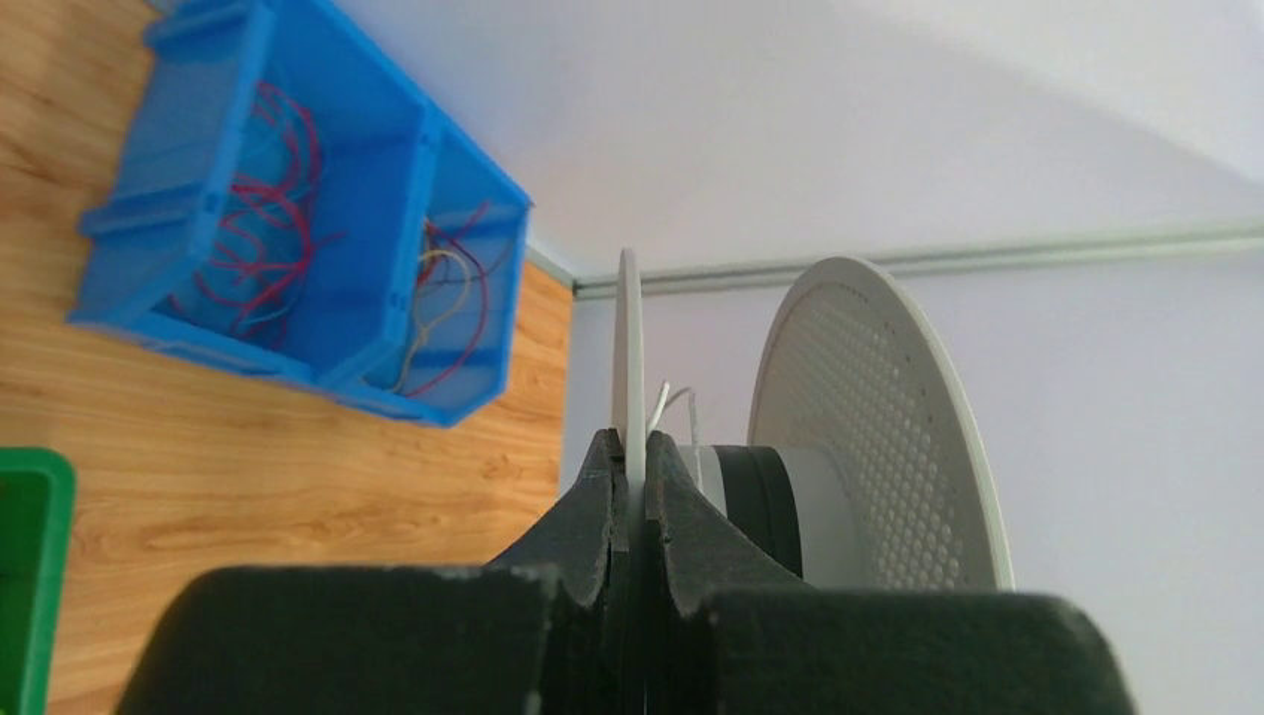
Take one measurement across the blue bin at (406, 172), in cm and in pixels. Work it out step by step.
Real size ≈ 31.2 cm
Edge pixels: (126, 143), (522, 255)
Apparent size = √((522 - 126)² + (255 - 143)²) = 412 px
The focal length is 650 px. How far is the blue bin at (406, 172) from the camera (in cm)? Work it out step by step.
Depth = focal length × real size / apparent size = 650 × 31.2 / 412 = 49.2 cm
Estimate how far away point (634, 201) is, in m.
0.75
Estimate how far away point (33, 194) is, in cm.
36.1
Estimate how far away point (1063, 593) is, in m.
0.74
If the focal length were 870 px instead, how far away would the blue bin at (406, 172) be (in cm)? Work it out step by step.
Depth = focal length × real size / apparent size = 870 × 31.2 / 412 = 65.9 cm
